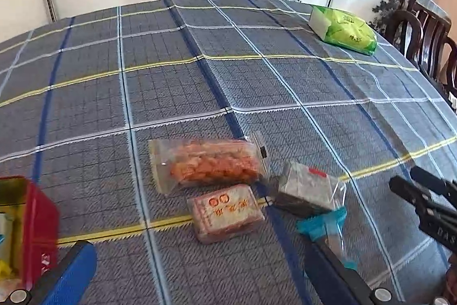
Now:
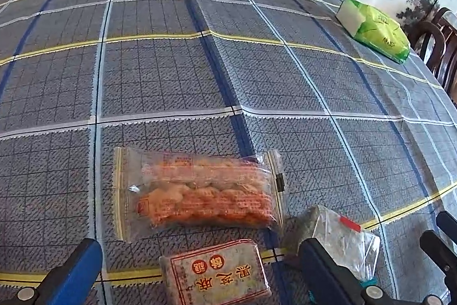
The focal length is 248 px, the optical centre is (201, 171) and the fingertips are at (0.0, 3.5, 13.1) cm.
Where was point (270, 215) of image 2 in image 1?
[257, 170]
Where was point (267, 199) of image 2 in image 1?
[253, 160]
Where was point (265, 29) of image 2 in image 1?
[246, 47]
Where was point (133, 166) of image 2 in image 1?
[163, 150]
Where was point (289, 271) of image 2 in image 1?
[279, 212]
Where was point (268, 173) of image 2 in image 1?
[254, 145]
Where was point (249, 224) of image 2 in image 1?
[244, 178]
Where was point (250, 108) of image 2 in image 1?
[238, 108]
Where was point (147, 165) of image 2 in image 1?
[172, 148]
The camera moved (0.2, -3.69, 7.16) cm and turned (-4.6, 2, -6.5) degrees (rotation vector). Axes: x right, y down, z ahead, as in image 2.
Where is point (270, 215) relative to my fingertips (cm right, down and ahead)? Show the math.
In image 1: (257, 170)
Lens distortion: small
Without the rotation = (257, 170) rotated by (4.6, -2, 6.5) degrees = (249, 156)
Disparity in y = 156 - 215 = -59 px
Pixels from centre = 156 - 171 = -15 px
Depth = (focal length * move down - pixels from centre * move ahead) / disparity = (248 * (-3.69) - (-15) * 7.16) / (-59) = (-915.12 - (-107.4)) / (-59) = -807.72 / (-59) = 13.7 cm
Right of the camera ~ 4.0 cm
Down from the camera ~ 2.5 cm
From the fingertips = (right, down, depth) - fingertips = (4.0, 2.5, 13.7) - (0.0, 3.5, 13.1) = (4.0, -1.0, 0.6) cm
If I closed now, would that point be between the fingertips? maybe
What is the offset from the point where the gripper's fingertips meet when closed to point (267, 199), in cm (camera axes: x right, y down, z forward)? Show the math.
In image 1: (253, 160)
Lens distortion: small
Without the rotation = (253, 160) rotated by (4.6, -2, 6.5) degrees = (246, 146)
Disparity in y = 146 - 199 = -53 px
Pixels from centre = 146 - 171 = -25 px
Depth = (focal length * move down - pixels from centre * move ahead) / disparity = (248 * (-3.69) - (-25) * 7.16) / (-53) = (-915.12 - (-179)) / (-53) = -736.12 / (-53) = 13.9 cm
Right of the camera = (x - centre x) * depth / focal length = (267 - 201) * 13.9 / 248 = 3.7 cm
Down from the camera = (y - centre y) * depth / focal length = (199 - 171) * 13.9 / 248 = 1.6 cm
From the fingertips = (right, down, depth) - fingertips = (3.7, 1.6, 13.9) - (0.0, 3.5, 13.1) = (3.7, -1.9, 0.8) cm
If I closed now, would that point be between the fingertips? maybe
